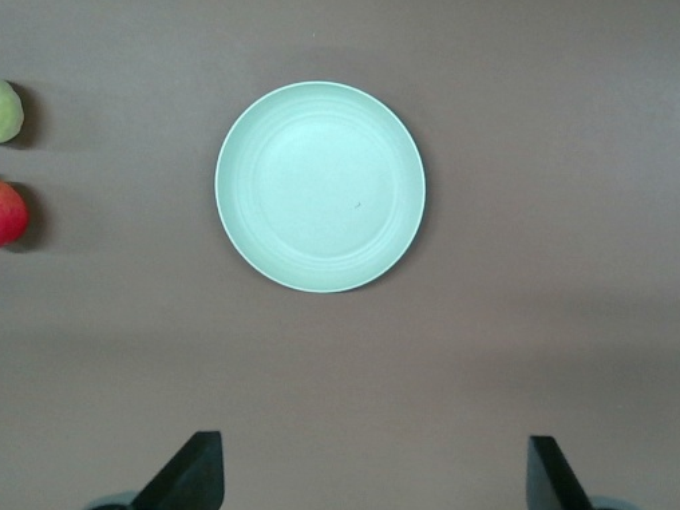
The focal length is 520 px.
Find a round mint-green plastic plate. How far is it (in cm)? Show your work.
Location: (320, 180)
Endpoints: (320, 82), (320, 292)
Size in the image = 292 - 82 = 210 px
Actual size ≈ 22.8 cm
Distance = focal length * actual size / size in the image = 520 * 22.8 / 210 = 56.5 cm
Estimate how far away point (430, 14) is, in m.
0.552
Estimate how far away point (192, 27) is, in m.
0.554
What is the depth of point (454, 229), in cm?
58.8
